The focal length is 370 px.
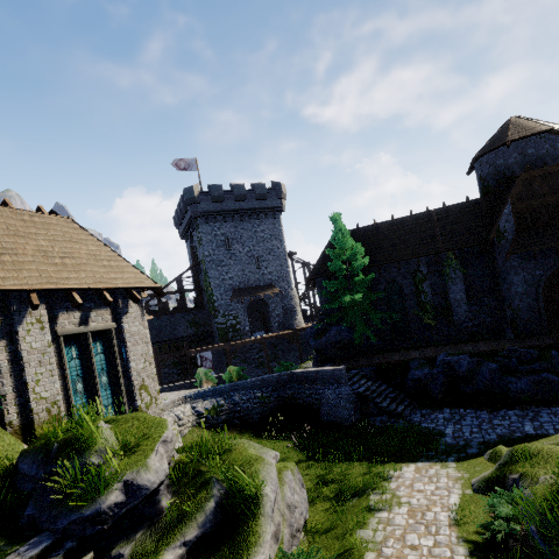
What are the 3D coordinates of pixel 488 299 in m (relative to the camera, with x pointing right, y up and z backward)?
(13.51, -1.39, -23.92)

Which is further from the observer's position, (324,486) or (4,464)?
(324,486)

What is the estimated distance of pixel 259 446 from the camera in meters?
9.82

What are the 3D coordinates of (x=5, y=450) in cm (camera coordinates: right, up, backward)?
(-693, -433, -916)

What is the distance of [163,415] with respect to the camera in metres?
15.3

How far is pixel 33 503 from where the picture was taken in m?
7.18

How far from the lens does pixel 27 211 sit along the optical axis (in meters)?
13.6

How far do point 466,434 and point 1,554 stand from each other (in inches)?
567

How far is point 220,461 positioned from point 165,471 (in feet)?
4.73

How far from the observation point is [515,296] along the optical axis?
68.1 ft

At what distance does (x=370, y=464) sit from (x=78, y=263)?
12.4 m

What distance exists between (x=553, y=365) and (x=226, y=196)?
112 ft

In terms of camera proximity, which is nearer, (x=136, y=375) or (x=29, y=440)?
(x=29, y=440)

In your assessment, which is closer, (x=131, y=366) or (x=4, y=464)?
(x=4, y=464)

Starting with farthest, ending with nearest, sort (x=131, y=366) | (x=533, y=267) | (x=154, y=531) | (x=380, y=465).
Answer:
(x=533, y=267) → (x=131, y=366) → (x=380, y=465) → (x=154, y=531)

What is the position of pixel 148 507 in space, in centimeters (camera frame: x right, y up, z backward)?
(-263, -458, -716)

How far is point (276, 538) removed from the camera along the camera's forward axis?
24.1ft

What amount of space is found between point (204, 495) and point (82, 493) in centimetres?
236

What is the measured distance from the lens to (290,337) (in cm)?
4162

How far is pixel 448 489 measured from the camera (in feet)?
33.0

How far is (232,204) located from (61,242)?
97.1ft

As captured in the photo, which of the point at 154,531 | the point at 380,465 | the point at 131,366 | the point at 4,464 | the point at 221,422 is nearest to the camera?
the point at 154,531

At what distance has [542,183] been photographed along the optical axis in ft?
67.3
